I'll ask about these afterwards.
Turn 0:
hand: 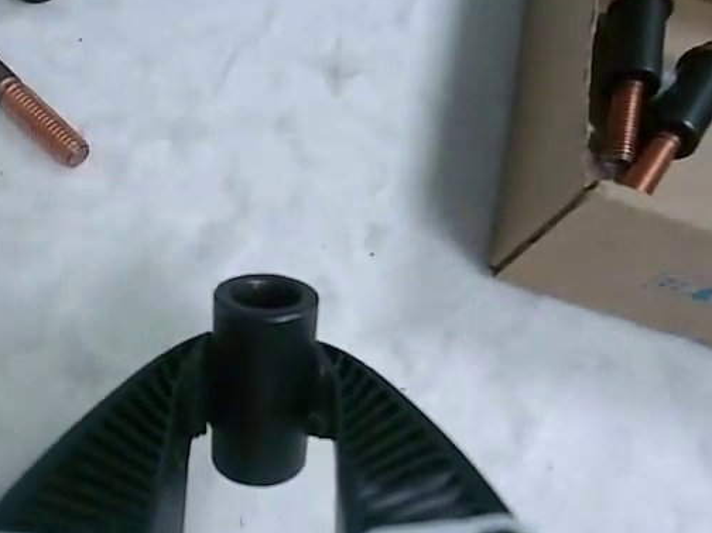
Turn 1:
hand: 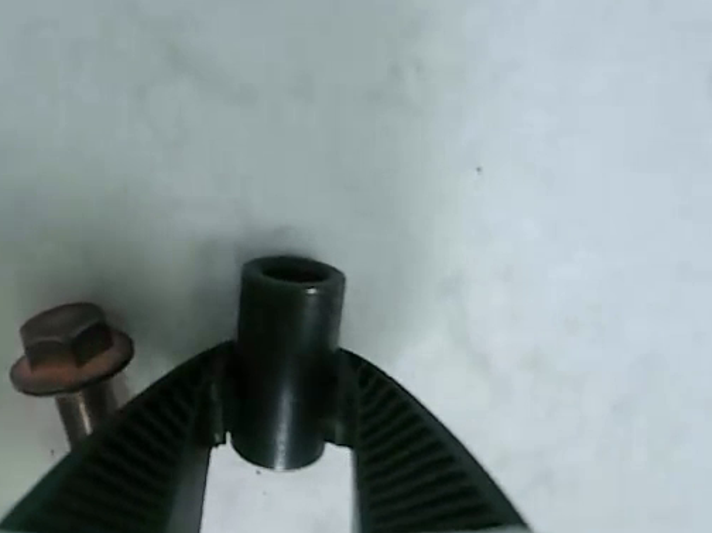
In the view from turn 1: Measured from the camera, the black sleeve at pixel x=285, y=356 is 4.5 inches away.
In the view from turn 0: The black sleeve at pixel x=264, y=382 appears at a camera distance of 4.5 inches.
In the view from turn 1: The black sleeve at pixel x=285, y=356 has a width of 0.7 inches.
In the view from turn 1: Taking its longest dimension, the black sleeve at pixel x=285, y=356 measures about 1.6 inches.
